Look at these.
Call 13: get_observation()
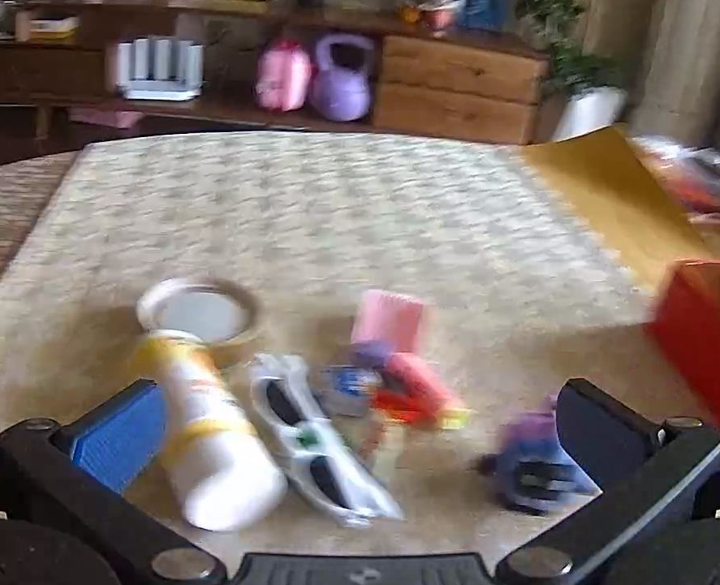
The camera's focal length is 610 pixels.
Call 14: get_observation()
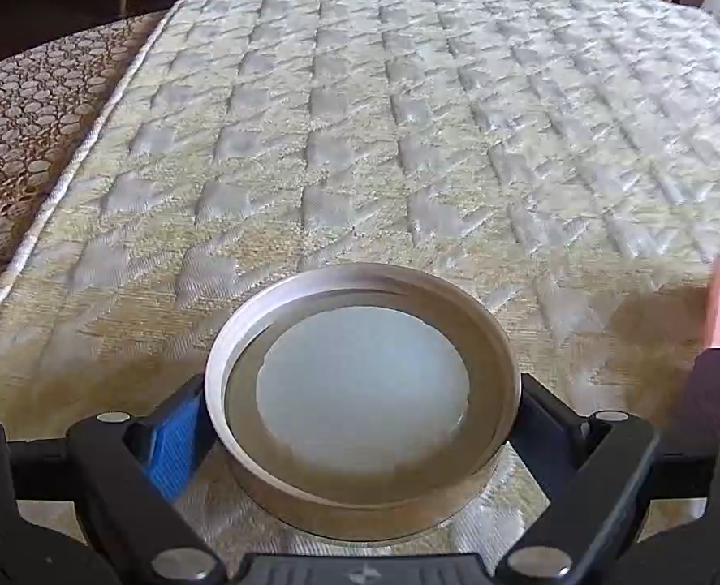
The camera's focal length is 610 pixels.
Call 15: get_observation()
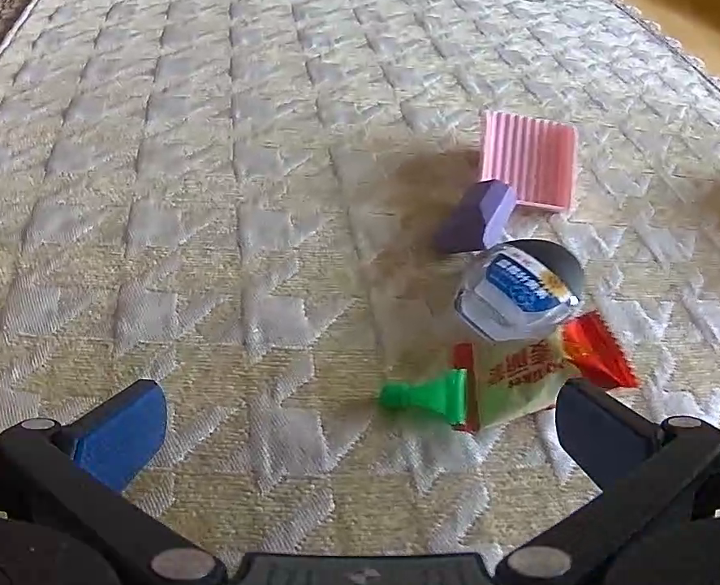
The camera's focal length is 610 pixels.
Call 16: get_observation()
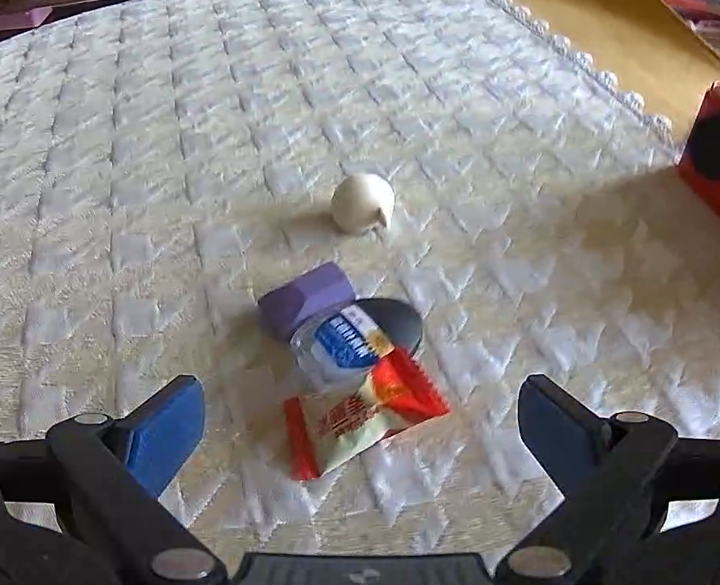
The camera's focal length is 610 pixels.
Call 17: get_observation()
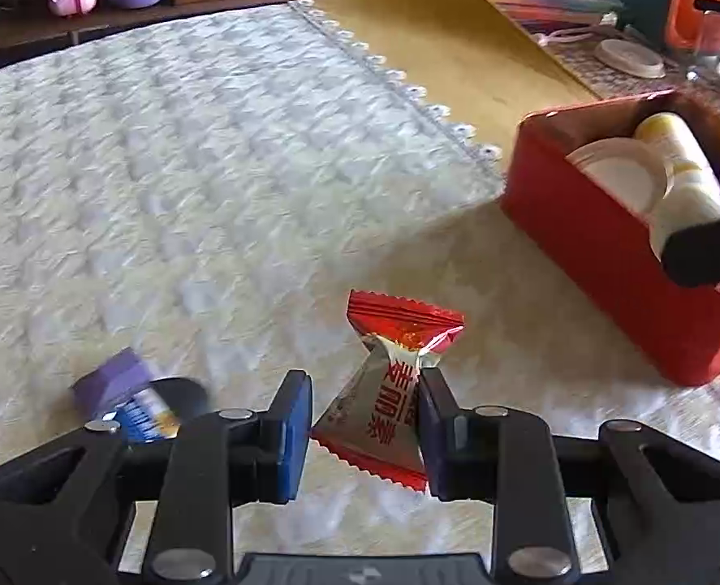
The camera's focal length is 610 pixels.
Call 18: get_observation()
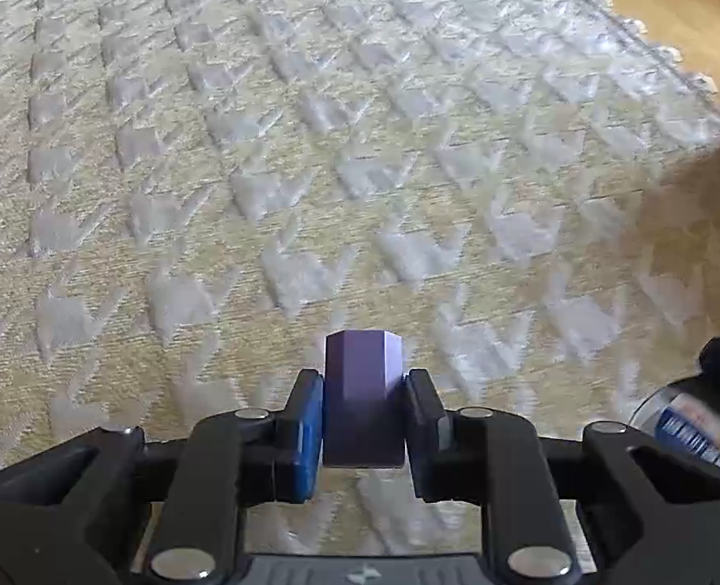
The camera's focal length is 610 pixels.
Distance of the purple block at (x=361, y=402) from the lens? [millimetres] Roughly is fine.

That's 147 mm.

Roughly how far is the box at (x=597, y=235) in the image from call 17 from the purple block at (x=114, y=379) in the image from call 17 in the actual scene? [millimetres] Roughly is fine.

The distance is about 255 mm.

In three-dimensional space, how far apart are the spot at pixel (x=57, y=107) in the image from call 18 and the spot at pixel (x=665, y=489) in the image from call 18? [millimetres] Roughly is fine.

Straight line: 301 mm.

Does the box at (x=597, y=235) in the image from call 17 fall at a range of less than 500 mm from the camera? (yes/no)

yes

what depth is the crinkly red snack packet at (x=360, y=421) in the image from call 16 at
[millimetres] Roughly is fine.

About 209 mm.

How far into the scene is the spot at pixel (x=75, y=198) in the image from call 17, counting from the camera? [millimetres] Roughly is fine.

The depth is 370 mm.

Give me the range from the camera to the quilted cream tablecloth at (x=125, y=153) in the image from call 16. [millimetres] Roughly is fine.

The depth is 340 mm.

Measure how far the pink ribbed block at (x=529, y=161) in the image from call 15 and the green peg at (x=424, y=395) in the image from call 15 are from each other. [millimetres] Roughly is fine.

Just about 124 mm.

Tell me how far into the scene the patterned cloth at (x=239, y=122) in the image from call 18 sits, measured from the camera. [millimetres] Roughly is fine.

Somewhere near 265 mm.

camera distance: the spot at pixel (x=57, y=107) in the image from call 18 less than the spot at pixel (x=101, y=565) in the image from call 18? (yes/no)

no

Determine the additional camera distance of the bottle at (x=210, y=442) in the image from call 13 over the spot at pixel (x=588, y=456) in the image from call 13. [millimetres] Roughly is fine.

138 mm behind.

